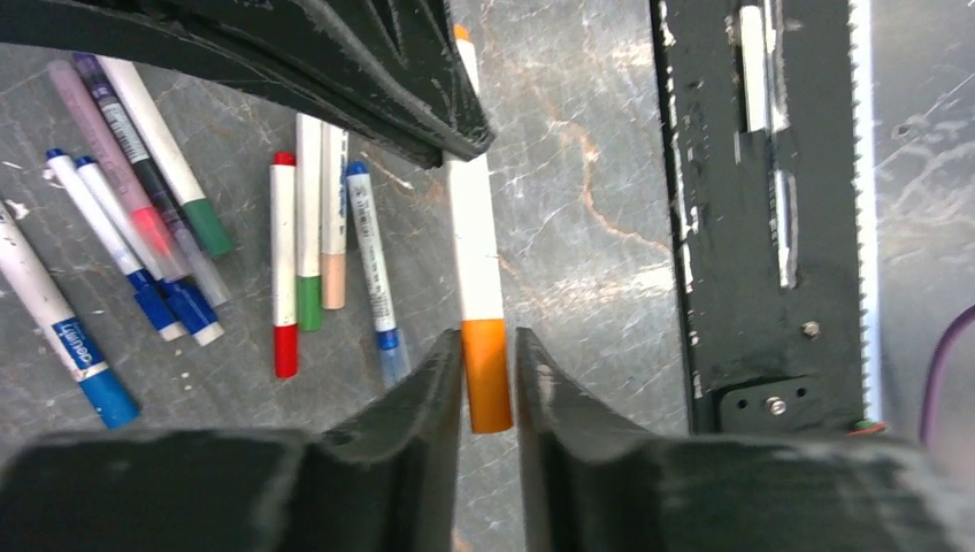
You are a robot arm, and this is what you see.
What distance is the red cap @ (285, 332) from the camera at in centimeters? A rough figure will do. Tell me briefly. About 27 cm from the camera.
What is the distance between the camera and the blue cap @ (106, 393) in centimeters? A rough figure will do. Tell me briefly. It's 27 cm away.
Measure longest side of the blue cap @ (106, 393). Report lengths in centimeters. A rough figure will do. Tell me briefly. I'd say 3 cm.
